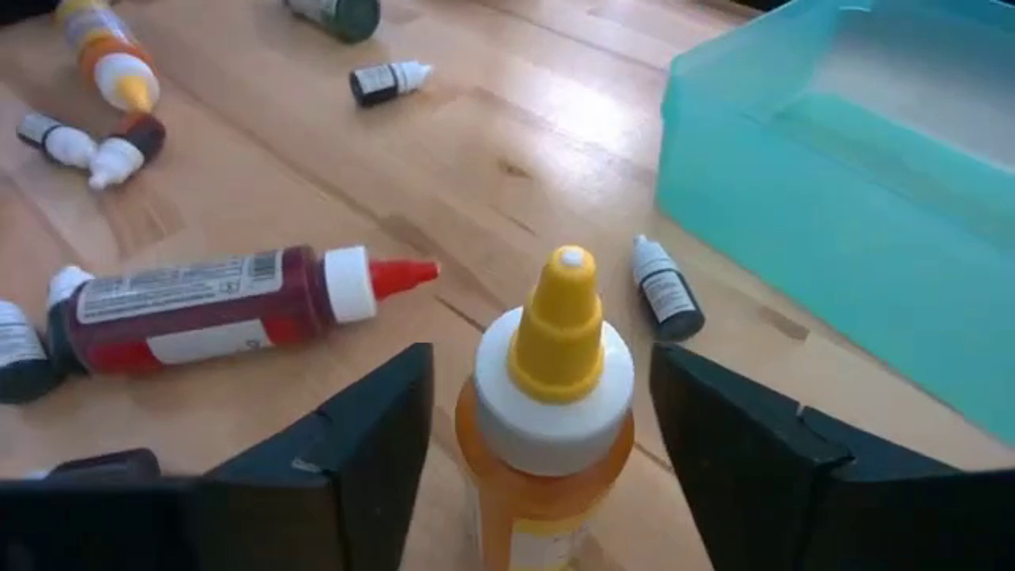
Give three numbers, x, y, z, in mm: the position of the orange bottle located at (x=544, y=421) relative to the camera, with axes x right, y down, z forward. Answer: (6, 21, 81)
